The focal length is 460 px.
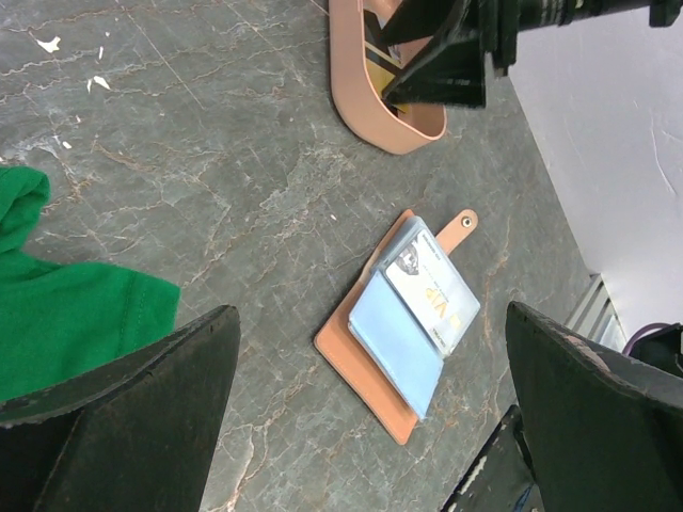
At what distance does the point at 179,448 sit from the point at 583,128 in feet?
2.328

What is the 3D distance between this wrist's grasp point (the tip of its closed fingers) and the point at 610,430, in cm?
8.1

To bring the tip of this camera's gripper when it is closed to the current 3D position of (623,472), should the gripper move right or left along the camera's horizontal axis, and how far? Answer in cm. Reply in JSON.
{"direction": "right", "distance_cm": 3.8}

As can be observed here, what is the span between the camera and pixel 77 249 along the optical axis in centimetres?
21.7

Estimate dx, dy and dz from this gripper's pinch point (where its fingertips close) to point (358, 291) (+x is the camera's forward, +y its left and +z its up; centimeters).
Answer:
(17.0, -0.2, -0.6)

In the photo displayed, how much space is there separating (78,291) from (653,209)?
0.706 metres

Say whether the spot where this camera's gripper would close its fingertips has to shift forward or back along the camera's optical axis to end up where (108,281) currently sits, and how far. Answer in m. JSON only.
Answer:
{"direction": "forward", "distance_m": 0.062}

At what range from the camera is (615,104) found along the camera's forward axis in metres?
0.615

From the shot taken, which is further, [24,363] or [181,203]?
[181,203]

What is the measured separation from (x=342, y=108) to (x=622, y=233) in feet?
1.724

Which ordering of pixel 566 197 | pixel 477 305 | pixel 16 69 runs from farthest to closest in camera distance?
1. pixel 566 197
2. pixel 477 305
3. pixel 16 69

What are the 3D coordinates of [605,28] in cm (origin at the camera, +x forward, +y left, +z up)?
(59.6, -35.9, 31.0)

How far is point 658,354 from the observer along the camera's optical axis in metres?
0.397

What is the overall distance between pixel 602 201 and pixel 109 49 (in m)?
0.660

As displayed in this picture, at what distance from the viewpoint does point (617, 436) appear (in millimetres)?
76

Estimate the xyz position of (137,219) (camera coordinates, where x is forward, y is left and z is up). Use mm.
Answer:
(238, 102, 18)

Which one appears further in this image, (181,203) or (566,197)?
(566,197)

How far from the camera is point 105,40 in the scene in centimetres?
25.3

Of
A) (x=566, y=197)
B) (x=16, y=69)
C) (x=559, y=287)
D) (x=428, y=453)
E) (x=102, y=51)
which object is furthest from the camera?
(x=566, y=197)

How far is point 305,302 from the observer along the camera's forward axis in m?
0.295

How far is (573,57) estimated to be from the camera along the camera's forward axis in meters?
0.631

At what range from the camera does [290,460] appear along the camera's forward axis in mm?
258

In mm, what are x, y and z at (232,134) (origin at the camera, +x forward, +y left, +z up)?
(292, 67, 75)

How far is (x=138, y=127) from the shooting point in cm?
25.2

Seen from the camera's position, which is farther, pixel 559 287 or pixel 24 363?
pixel 559 287

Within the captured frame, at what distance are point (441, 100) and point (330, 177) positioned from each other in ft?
0.343
